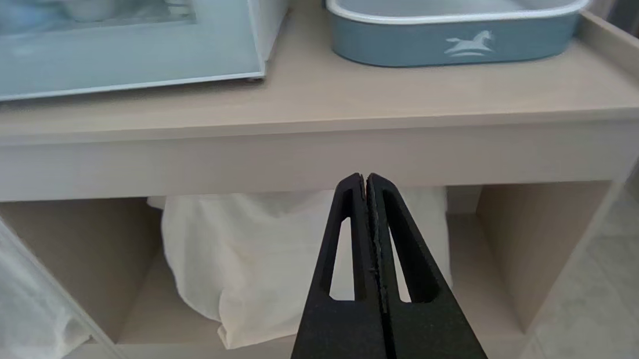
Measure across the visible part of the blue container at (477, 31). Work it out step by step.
Real size: about 31.1 cm
Opposite edges: (332, 31), (573, 31)
Size in the image = 573 - 332 = 241 px
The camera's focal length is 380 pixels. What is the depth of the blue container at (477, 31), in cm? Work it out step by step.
Distance from the camera = focal length * real size / size in the image = 380 * 31.1 / 241 = 49.0 cm
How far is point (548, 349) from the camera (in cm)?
114.2
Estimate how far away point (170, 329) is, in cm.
77.6
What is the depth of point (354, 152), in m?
0.429
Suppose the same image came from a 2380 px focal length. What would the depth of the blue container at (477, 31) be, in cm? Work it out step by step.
Distance from the camera = focal length * real size / size in the image = 2380 * 31.1 / 241 = 307.1 cm
